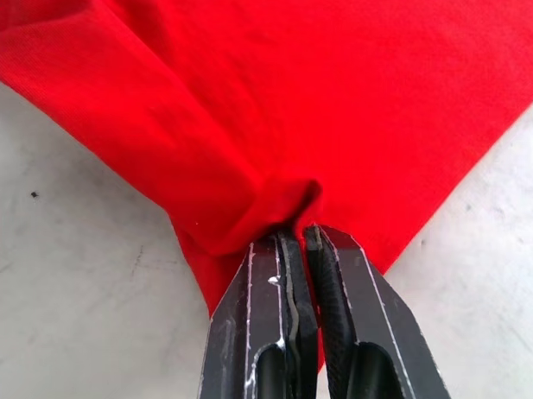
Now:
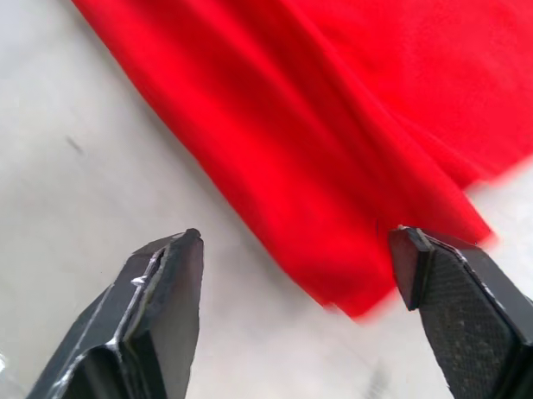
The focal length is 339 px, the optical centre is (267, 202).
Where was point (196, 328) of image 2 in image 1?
on the gripper
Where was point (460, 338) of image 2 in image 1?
on the gripper
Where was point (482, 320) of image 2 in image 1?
on the gripper
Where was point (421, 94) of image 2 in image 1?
[415, 110]
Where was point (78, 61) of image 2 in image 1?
hidden
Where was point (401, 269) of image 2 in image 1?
on the gripper
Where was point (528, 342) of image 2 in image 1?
on the gripper
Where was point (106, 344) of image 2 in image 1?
on the gripper
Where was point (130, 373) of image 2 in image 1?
on the gripper
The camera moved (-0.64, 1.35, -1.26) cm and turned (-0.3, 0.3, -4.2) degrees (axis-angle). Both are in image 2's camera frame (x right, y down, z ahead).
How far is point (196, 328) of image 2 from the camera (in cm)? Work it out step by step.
Same point in image 1: it moves with the camera, so can't triangulate
Estimated depth ~ 8.7 cm
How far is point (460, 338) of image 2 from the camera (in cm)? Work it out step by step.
Same point in image 1: it moves with the camera, so can't triangulate
Estimated depth ~ 7.0 cm
